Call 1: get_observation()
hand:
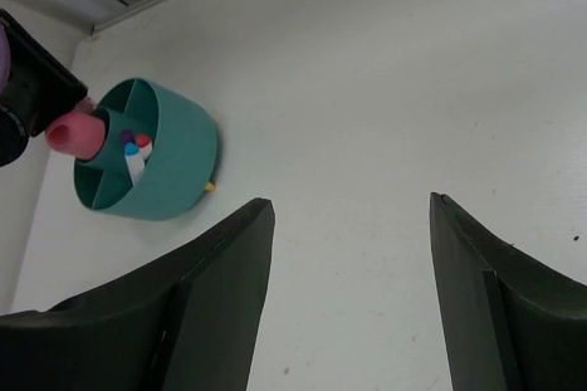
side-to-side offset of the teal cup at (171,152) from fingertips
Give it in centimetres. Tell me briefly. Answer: 19.1 cm left, more or less.
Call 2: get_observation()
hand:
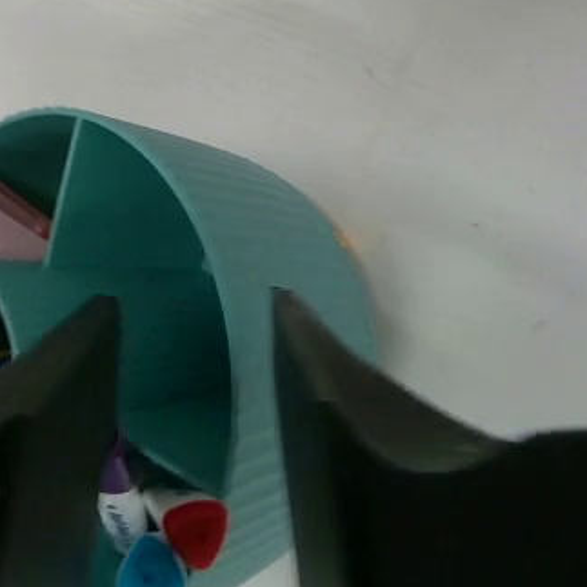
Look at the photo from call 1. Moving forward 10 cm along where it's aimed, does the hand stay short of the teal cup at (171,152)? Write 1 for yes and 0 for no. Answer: 1
